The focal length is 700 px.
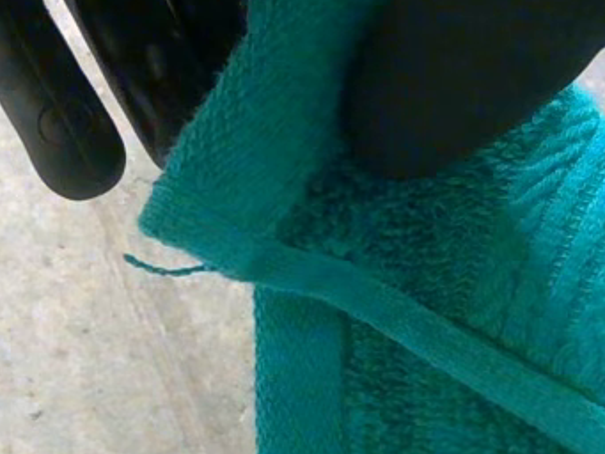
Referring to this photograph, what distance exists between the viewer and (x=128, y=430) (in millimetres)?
697

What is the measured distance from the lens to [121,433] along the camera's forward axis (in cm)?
69.4

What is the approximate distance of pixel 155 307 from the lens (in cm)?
74.4

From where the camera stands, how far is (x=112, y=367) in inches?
27.96

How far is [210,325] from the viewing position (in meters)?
0.756

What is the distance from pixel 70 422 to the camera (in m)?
0.681

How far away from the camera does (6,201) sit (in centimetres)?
72.7

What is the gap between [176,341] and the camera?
0.739 metres

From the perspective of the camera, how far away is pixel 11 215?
72.3 centimetres

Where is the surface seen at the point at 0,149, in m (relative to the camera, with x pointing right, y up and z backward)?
(-0.330, 0.085, -0.742)
